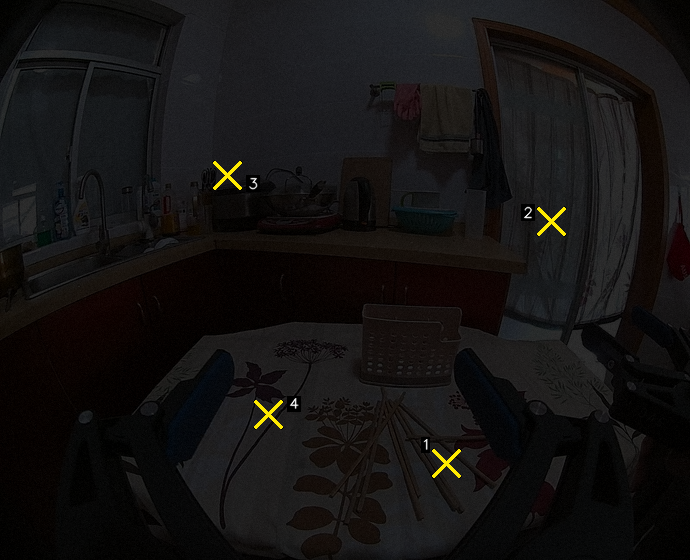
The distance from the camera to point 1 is 292 mm.
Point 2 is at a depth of 1189 mm.
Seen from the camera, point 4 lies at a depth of 394 mm.
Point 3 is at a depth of 1512 mm.
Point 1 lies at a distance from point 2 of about 1524 mm.
